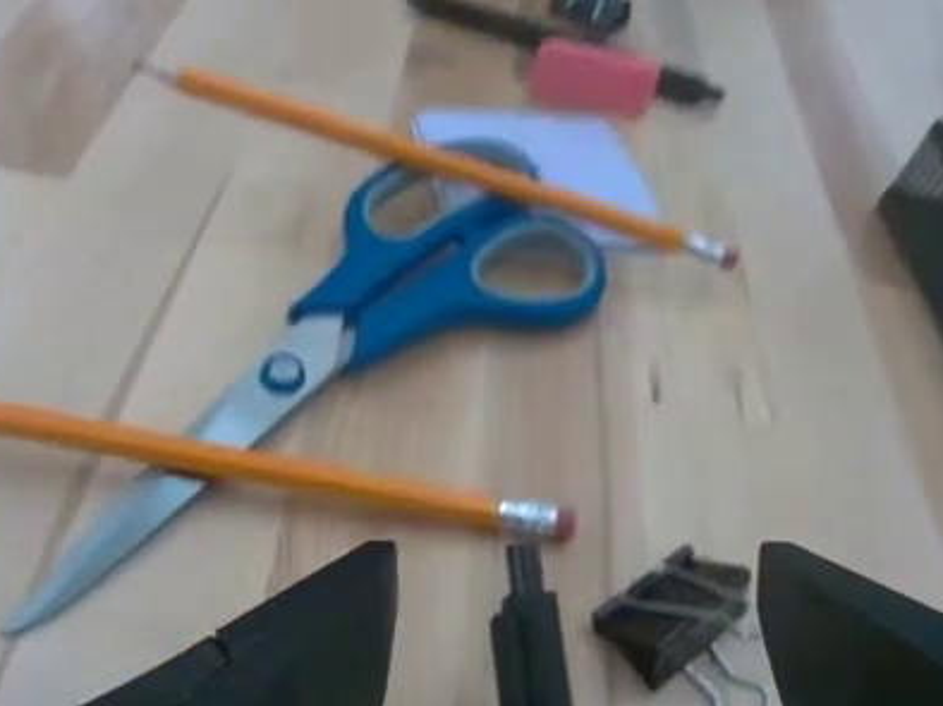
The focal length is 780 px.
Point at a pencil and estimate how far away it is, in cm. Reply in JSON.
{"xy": [207, 84], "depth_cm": 22.3}
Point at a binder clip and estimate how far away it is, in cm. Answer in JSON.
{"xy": [680, 609], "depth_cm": 17.2}
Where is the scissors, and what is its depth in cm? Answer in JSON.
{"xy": [403, 290], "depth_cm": 21.5}
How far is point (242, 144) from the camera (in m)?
0.26
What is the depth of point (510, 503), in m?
0.19
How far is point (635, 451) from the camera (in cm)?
21.3
